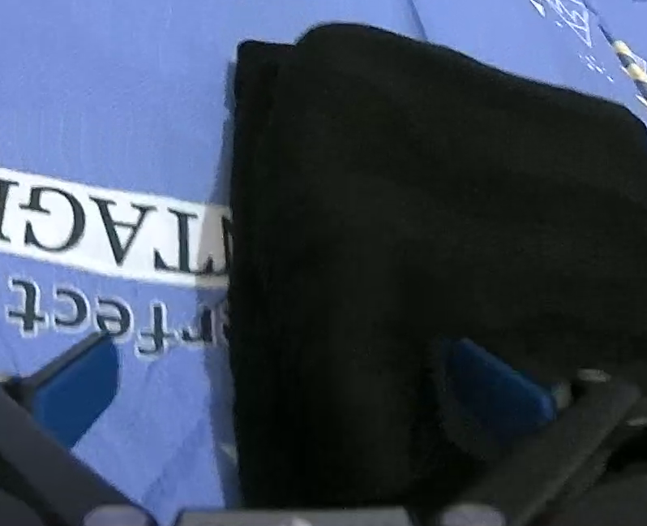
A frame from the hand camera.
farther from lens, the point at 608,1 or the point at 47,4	The point at 608,1
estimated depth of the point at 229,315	0.204 meters
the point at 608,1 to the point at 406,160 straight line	0.545 meters
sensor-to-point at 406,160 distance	0.206 meters
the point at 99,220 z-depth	0.202 meters
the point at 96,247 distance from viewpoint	0.196 meters
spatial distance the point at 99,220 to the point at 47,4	0.120 meters
